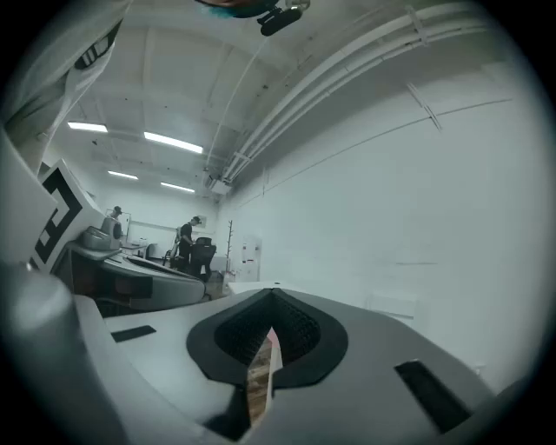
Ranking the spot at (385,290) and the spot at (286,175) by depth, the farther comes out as the spot at (286,175).
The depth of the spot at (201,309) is 0.06m.
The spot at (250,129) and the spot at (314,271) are 2.79m apart.
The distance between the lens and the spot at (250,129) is 2.33m.
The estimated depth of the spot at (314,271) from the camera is 1.26m.
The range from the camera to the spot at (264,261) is 2.01m.
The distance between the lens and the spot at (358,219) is 1.00m.
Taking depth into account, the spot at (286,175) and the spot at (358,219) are 1.28m apart.
